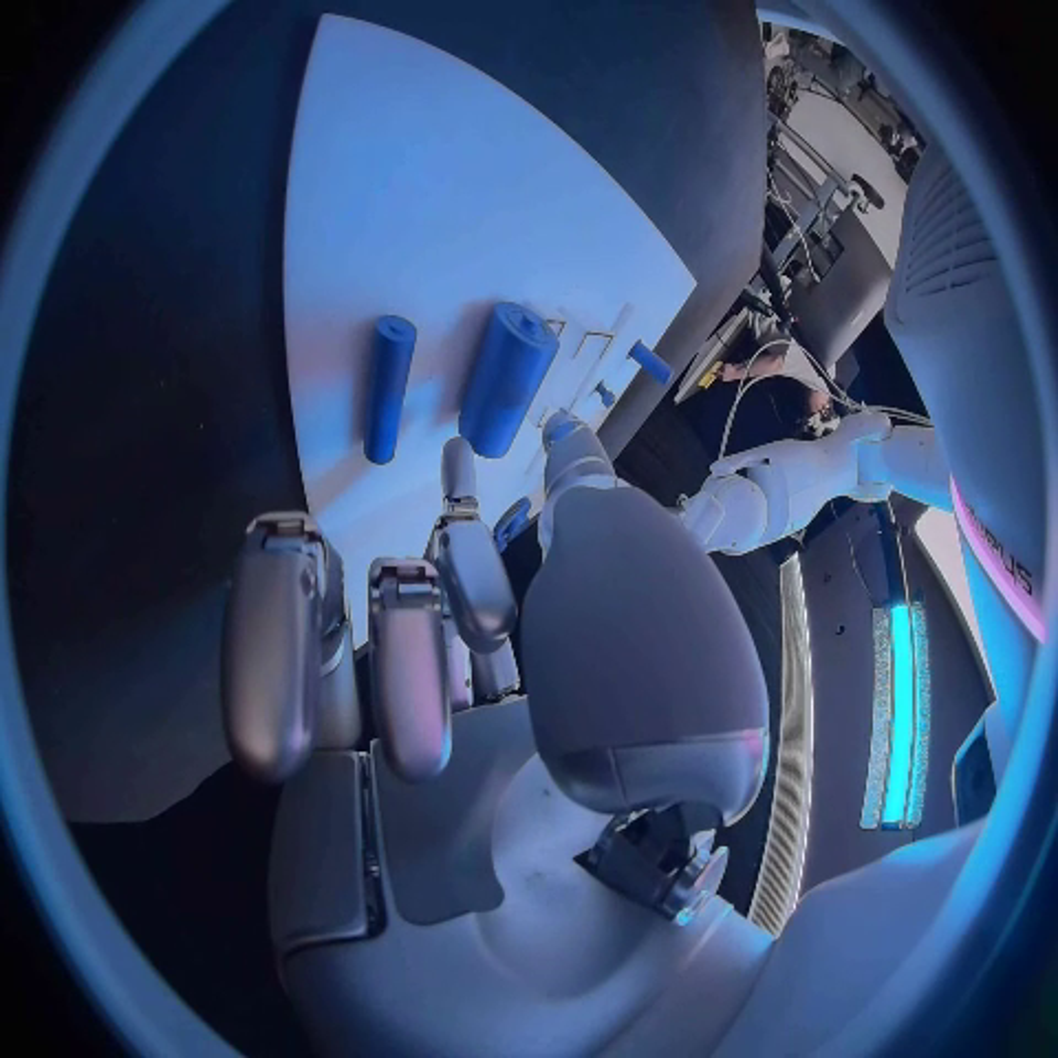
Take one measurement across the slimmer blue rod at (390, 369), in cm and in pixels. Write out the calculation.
Physical span: about 4.9 cm
Edge pixels: (380, 464), (396, 315)
Apparent span = sqrt((396 - 380)^2 + (464 - 315)^2) = 150 px
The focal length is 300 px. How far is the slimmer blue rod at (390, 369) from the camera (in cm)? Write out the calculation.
Depth = focal length * physical span / apparent span = 300 * 4.9 / 150 = 9.8 cm
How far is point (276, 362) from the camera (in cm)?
7.0
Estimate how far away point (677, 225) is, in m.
0.159
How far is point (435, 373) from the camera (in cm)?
12.4
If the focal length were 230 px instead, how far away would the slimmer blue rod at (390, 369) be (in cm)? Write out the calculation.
Depth = focal length * physical span / apparent span = 230 * 4.9 / 150 = 7.5 cm
